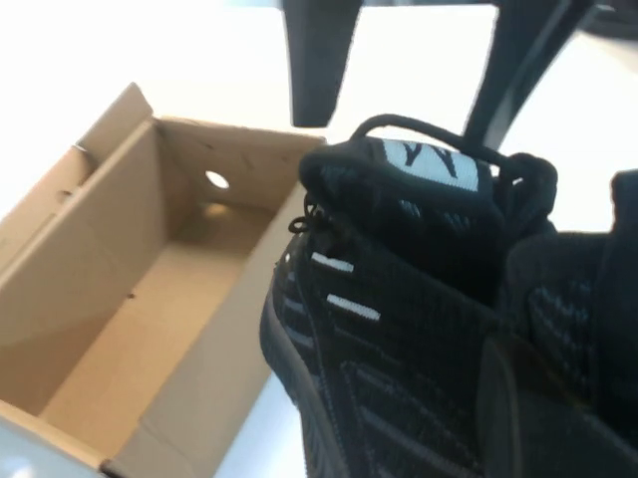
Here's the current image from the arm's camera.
Checking: how far is pixel (123,440) from my camera right now?
Around 55.1cm.
need distance pixel (145,404) to pixel (93,274)
Straight line: 14.3cm.
Which is further into the scene, pixel (630,384) or pixel (110,427)?
The more distant is pixel (110,427).
